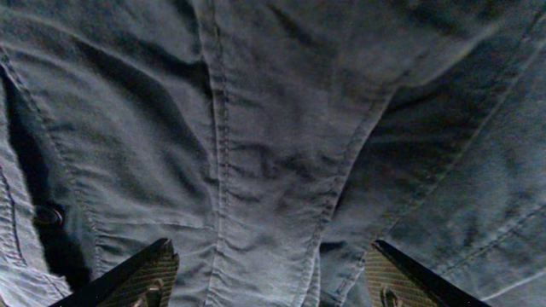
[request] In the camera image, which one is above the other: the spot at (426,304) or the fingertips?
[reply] The fingertips appear above the spot at (426,304) in the camera image.
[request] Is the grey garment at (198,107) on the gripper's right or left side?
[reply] For alignment with the grey garment at (198,107), the direction of travel is left.
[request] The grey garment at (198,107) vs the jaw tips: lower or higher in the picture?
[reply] In the picture, the grey garment at (198,107) appears higher than the jaw tips.
